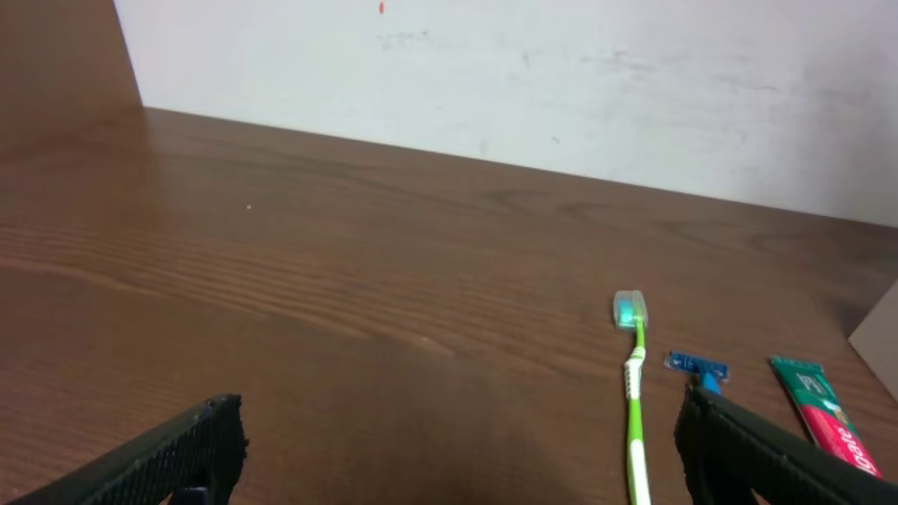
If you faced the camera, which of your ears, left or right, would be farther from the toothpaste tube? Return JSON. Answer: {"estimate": "right"}
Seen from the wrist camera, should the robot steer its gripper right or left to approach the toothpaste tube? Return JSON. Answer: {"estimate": "right"}
